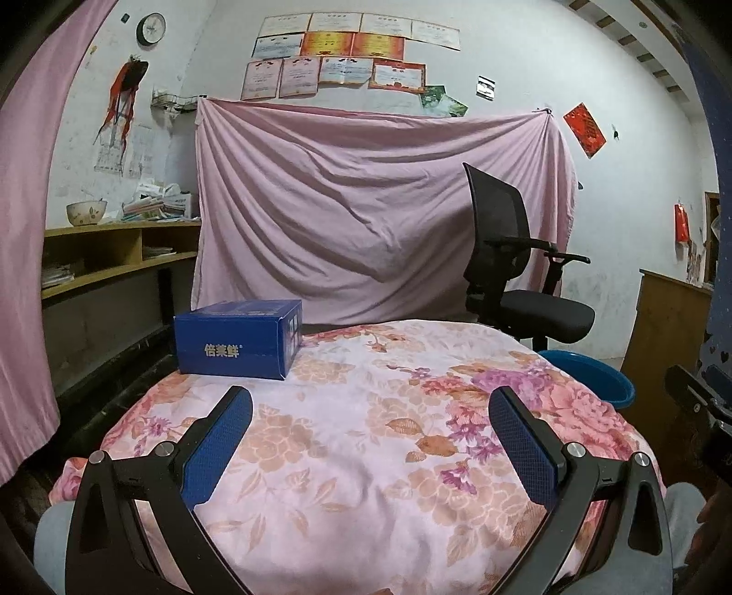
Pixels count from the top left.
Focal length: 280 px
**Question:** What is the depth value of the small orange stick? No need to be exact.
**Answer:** Not in frame

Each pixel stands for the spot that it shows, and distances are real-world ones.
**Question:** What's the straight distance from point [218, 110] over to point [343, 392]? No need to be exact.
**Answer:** 1433 mm

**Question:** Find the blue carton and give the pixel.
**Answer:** [238, 338]

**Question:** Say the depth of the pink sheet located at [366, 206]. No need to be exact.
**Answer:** 1186 mm

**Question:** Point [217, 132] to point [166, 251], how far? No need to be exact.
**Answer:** 610 mm

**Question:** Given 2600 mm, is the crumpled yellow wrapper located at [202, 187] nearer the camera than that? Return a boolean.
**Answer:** Not in frame

